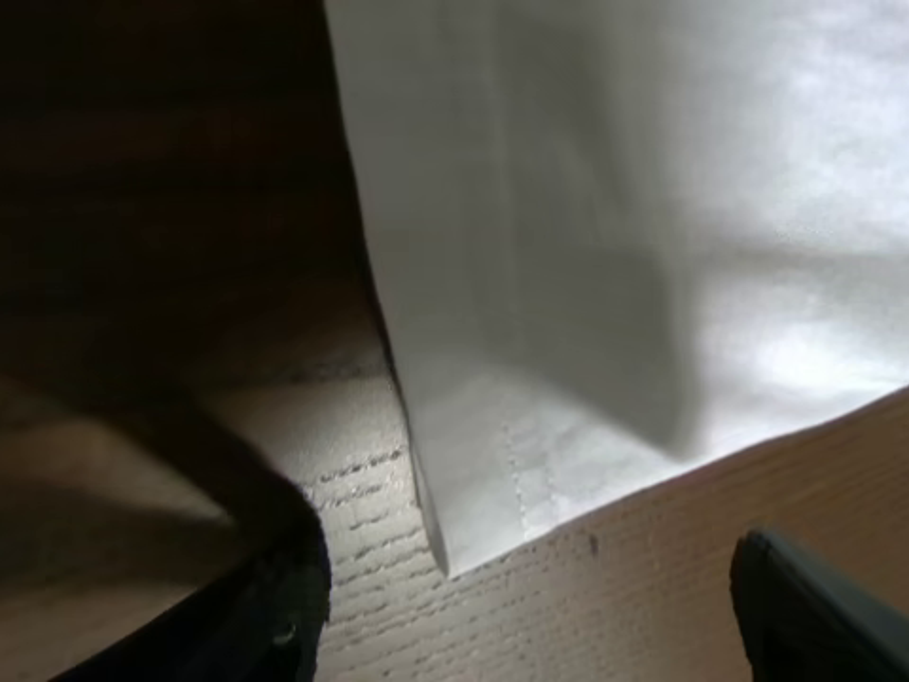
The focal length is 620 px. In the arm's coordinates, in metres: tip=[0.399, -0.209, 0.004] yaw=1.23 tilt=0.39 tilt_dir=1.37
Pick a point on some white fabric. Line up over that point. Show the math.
White fabric: at (739, 211)
Spot straight below the gripper: (507, 521)
Gap right in the picture ≈ 0.039 m
Gap up in the picture ≈ 0.050 m
Picture right, in the arm's axes = (cos(yaw), sin(yaw)) = (cos(1.23), sin(1.23)) = (0.334, 0.942)
Picture up, in the arm's axes = (-sin(yaw), cos(yaw)) = (-0.942, 0.334)
Move = gap right × picture right + gap up × picture up = 0.039 × (0.334, 0.942) + 0.050 × (-0.942, 0.334) = (-0.034, 0.053) m
New position = tip + move = (0.399, -0.209) + (-0.034, 0.053) = (0.365, -0.156) m
Length of the move = √((-0.034)² + 0.053²) = 0.063 m
Lined up before moving (within 0.02 m)? 0.063 ≥ 0.02, so no
